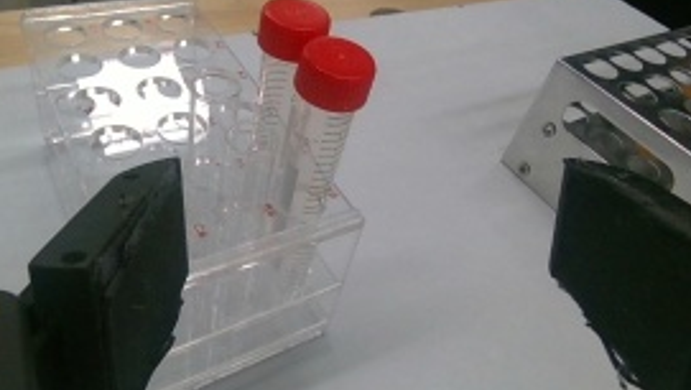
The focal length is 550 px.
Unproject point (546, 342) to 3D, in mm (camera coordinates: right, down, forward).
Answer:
(90, 67, 256)

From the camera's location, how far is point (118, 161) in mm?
183

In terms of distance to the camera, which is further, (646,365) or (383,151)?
(383,151)

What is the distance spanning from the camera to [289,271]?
19.2 centimetres

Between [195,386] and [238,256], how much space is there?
70 millimetres

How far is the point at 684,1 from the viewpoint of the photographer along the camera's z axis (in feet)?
3.375

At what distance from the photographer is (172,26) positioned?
0.243 metres

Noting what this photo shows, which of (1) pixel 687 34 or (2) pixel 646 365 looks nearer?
(2) pixel 646 365

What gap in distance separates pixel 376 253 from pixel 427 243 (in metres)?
0.029

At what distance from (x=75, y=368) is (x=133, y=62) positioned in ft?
0.589

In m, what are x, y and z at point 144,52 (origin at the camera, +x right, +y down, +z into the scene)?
(-0.085, -0.060, 0.226)

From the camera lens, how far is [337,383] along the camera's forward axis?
219 mm

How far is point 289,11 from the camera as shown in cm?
15.9

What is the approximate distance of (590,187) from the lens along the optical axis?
0.094m

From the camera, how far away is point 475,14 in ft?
1.574

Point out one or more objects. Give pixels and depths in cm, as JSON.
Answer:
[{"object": "red-capped tubes", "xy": [322, 149], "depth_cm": 16.0}]

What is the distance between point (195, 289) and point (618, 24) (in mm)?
506

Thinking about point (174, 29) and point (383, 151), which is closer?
point (174, 29)
